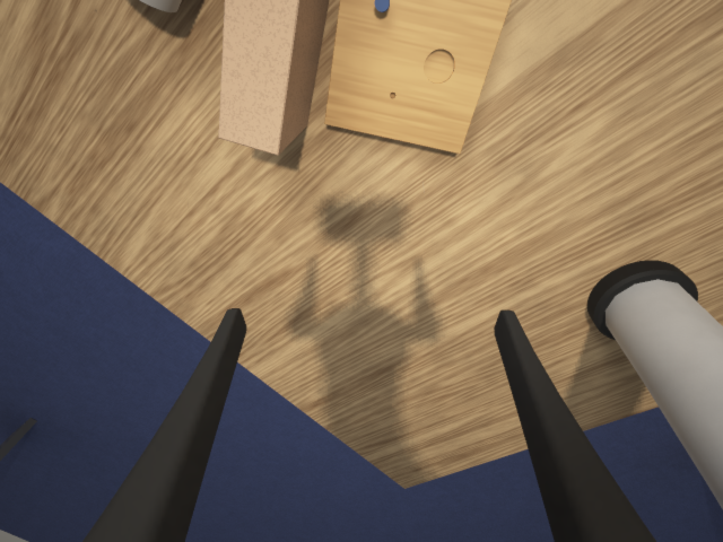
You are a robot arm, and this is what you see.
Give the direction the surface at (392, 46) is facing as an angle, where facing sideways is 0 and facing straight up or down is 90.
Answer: 90°
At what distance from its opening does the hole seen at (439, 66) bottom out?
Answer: 0.4 centimeters
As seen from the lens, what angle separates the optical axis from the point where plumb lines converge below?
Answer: 34°
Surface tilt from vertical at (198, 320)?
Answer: 90°
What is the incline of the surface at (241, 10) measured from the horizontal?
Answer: 0°
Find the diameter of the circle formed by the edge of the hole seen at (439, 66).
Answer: 2.2 centimeters
